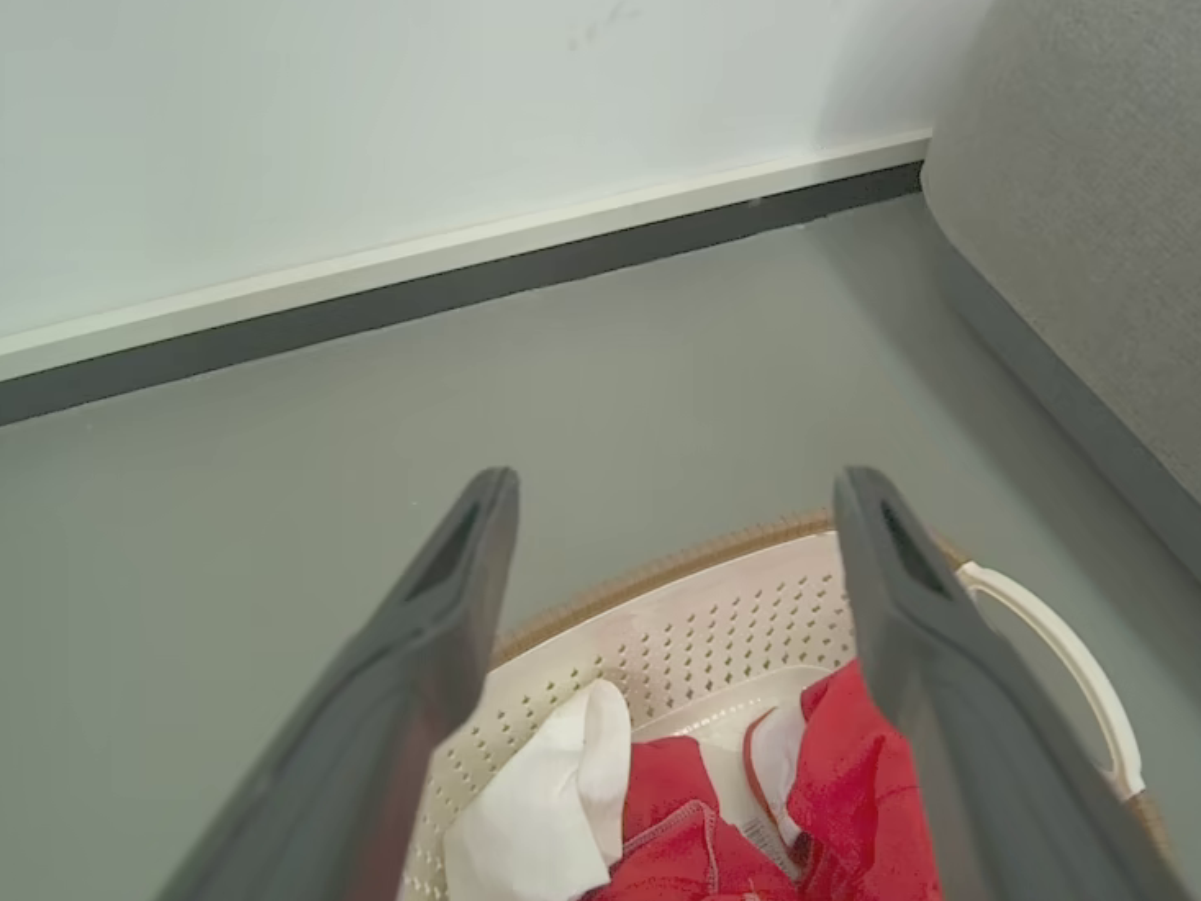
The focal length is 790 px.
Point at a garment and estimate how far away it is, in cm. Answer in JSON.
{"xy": [534, 829], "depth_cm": 34.5}
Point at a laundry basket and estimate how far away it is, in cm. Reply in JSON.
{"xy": [716, 629], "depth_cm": 40.8}
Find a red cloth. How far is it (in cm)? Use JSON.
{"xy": [870, 878], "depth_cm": 31.1}
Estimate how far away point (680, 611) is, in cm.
38.0
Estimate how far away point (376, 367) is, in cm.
58.6
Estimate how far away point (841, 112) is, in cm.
63.8
